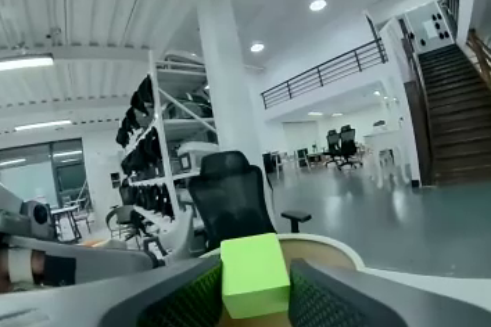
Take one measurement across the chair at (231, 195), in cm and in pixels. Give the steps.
Real size ≈ 46.9 cm
Endpoints: (194, 206), (262, 187)
Size in pixels = √((262 - 194)² + (206 - 187)²) = 71 px
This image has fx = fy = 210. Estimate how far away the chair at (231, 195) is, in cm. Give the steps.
Distance = focal length × real size / size in pixels = 210 × 46.9 / 71 = 138.7 cm
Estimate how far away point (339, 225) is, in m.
1.90
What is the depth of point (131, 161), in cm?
211.2
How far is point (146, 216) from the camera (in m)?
2.09
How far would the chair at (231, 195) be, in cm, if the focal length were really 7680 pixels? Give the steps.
Distance = focal length × real size / size in pixels = 7680 × 46.9 / 71 = 5073.1 cm
